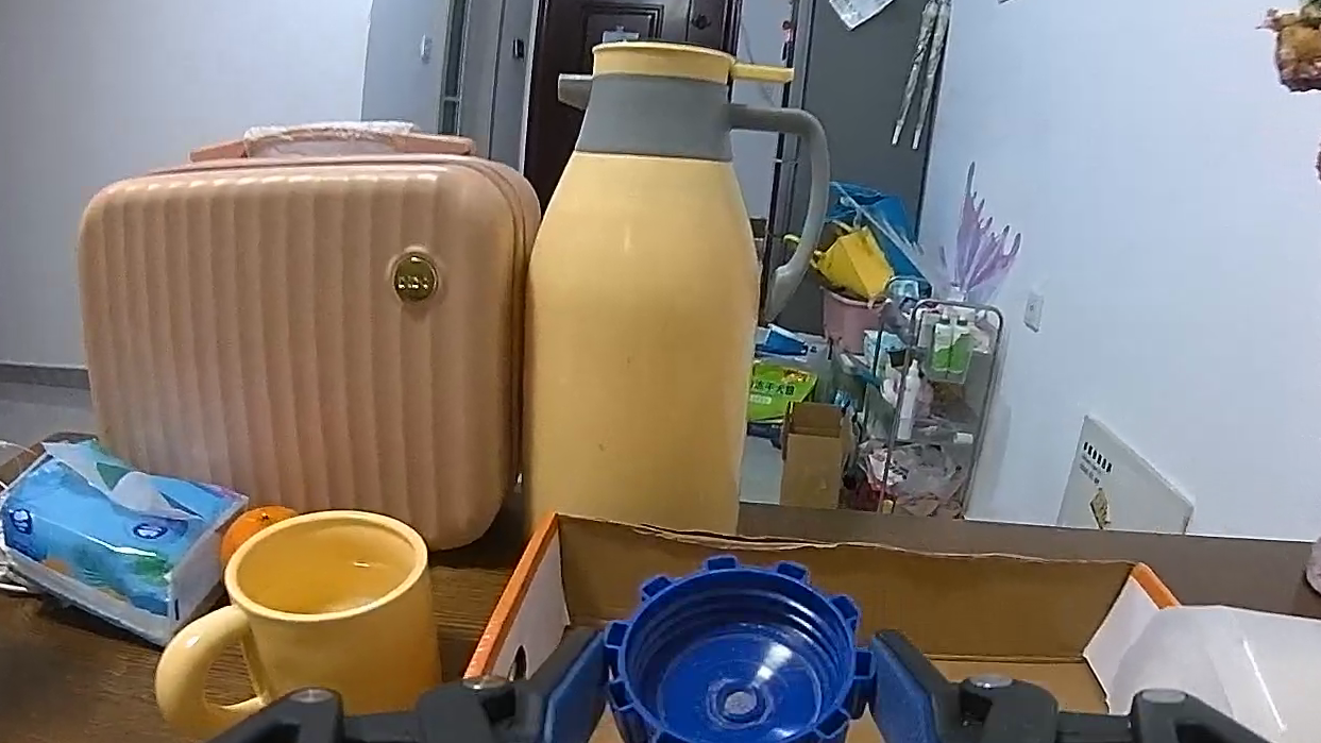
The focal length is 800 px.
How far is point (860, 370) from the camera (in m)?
2.512
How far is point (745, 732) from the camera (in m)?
0.145
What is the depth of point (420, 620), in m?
0.325
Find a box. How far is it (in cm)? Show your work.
Position in the image: (817, 432)
Edges: (782, 452), (848, 457)
Size in pixels = sqrt((848 - 782)^2 + (457 - 452)^2) = 66 px
True size ≈ 18.2 cm
Distance from the camera = focal length * true size / size in pixels = 800 * 18.2 / 66 = 220.6 cm
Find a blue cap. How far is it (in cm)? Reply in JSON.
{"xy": [741, 672], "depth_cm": 15.7}
